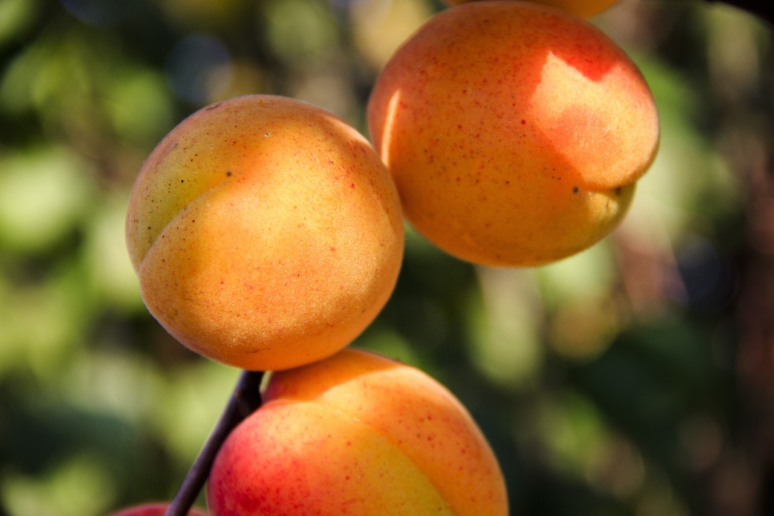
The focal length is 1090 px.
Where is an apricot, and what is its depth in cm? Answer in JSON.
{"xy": [356, 446], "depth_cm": 17.0}
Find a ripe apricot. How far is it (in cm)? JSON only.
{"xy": [265, 232], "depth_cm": 15.9}
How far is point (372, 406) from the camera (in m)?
0.176
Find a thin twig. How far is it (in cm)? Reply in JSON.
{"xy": [216, 441], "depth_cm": 18.8}
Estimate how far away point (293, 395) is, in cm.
18.0
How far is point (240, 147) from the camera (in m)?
0.165
